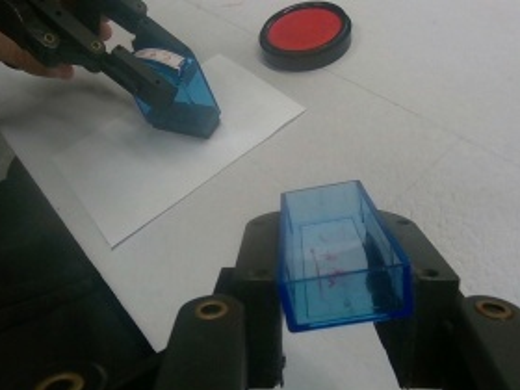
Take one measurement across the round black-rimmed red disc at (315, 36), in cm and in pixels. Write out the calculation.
True size ≈ 6.7 cm
Endpoints: (260, 36), (350, 36)
Size in the image = 350 − 260 = 90 px
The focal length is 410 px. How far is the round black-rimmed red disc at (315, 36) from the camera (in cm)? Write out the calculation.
Depth = focal length × true size / size in the image = 410 × 6.7 / 90 = 30.5 cm
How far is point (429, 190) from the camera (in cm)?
21.7
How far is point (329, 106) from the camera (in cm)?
26.6
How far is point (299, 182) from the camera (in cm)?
23.4
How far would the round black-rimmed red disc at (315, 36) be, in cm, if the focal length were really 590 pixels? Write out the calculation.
Depth = focal length × true size / size in the image = 590 × 6.7 / 90 = 43.9 cm
